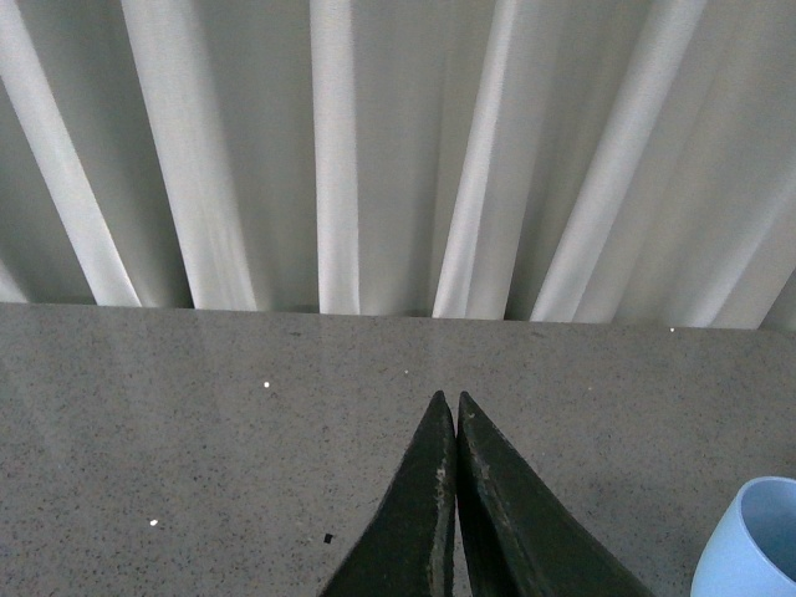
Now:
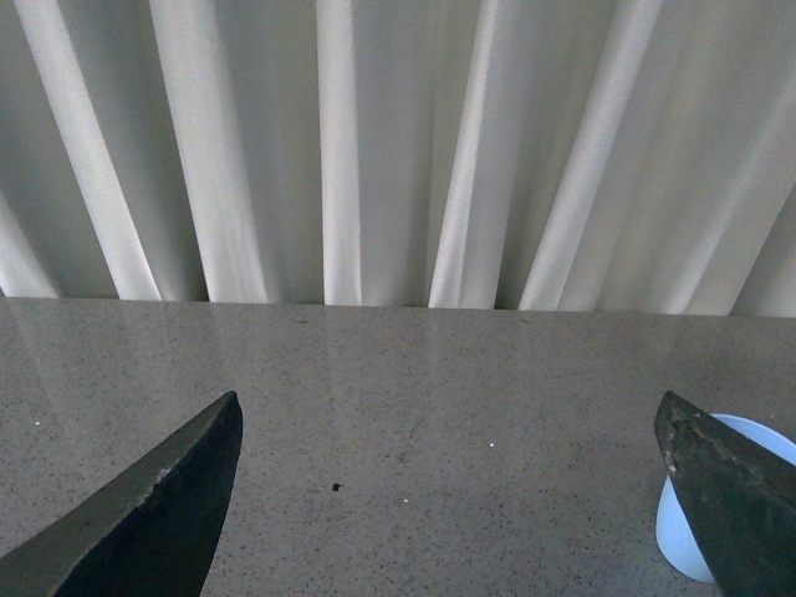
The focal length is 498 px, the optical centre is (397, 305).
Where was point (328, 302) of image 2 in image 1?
[324, 311]
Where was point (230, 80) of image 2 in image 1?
[210, 66]
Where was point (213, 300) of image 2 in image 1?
[197, 307]
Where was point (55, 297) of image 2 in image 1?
[25, 303]
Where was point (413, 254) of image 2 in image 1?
[416, 260]
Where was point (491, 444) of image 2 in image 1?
hidden
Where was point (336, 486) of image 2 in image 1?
[328, 537]
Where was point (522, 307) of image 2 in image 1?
[535, 318]
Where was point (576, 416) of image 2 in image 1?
[596, 450]
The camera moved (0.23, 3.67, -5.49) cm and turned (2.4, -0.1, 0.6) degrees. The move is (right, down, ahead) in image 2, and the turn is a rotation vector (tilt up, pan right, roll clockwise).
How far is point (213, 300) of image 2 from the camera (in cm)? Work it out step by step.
Match in image 1: (197, 307)
Lens distortion: small
With the camera's turn undone = (197, 307) rotated by (-2.4, 0.1, -0.6) degrees = (198, 330)
Shift in y = 330 − 300 = 30 px
Pixels from centre = 330 − 305 = 25 px
Depth = (focal length × move down − pixels from centre × move ahead) / shift = (498 × 3.67 − 25 × (-5.49)) / 30 = (1827.66 − (-137.25)) / 30 = 1964.91 / 30 = 65.5 cm
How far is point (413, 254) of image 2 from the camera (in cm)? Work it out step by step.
Match in image 1: (416, 260)
Lens distortion: small
With the camera's turn undone = (416, 260) rotated by (-2.4, 0.1, -0.6) degrees = (416, 281)
Shift in y = 281 − 254 = 27 px
Pixels from centre = 281 − 305 = -24 px
Depth = (focal length × move down − pixels from centre × move ahead) / shift = (498 × 3.67 − (-24) × (-5.49)) / 27 = (1827.66 − 131.76) / 27 = 1695.9 / 27 = 62.8 cm
